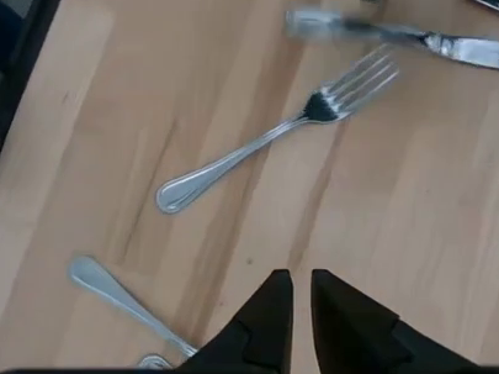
To check whether a tray fits between them, you run a ruler from the blade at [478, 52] toward the handle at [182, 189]. Which way in the picture does it point, right or left?
A. left
B. right
Answer: A
Suppose the robot spins its wrist half a turn around the camera's viewing axis. Would the blade then appear left or right of the handle?
A. right
B. left
Answer: B
